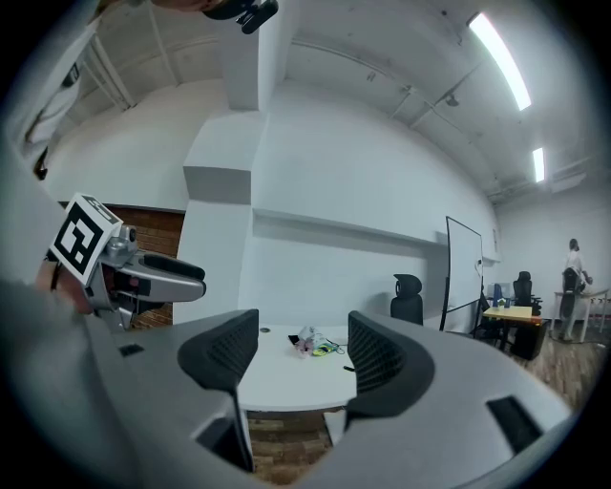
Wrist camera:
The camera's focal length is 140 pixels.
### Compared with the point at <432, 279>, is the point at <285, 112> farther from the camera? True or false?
False.

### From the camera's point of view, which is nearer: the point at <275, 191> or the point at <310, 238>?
The point at <275, 191>.

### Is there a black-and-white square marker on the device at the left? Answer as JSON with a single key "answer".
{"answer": "yes"}

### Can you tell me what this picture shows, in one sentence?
A fisheye view past two dark gripper fingers shows a white table with a small colourful pile on it in a white-walled office, with another hand-held gripper on the left and chairs, a whiteboard and desks on the right.

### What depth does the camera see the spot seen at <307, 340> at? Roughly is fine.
About 57 centimetres.

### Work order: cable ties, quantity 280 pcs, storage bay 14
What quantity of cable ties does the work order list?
280 pcs

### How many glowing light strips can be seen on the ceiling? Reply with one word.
Two

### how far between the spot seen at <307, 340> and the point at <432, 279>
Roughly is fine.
About 162 centimetres.

